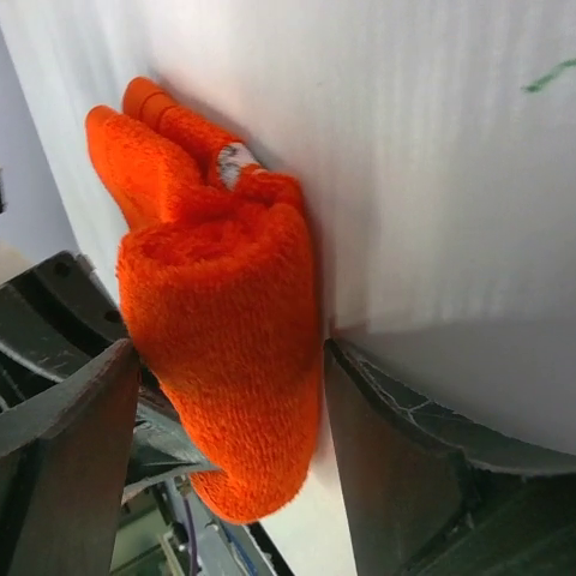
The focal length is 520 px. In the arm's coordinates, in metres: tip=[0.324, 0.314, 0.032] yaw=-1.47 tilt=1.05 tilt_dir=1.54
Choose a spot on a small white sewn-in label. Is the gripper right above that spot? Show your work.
Small white sewn-in label: pixel (237, 159)
Where the gripper would land: (305, 314)
Offset right in the image ≈ -0.029 m
Offset up in the image ≈ 0.041 m
Image right, in the arm's axes = (cos(yaw), sin(yaw)) = (cos(-1.47), sin(-1.47)) = (0.101, -0.995)
Image up, in the arm's axes = (-sin(yaw), cos(yaw)) = (0.995, 0.101)
Move = offset right × image right + offset up × image up = -0.029 × (0.101, -0.995) + 0.041 × (0.995, 0.101) = (0.038, 0.033) m
New position = tip + move = (0.324, 0.314) + (0.038, 0.033) = (0.362, 0.347) m
Length of the move = √(0.038² + 0.033²) = 0.050 m
Lined up (within 0.02 m)? 0.050 ≥ 0.02, so no
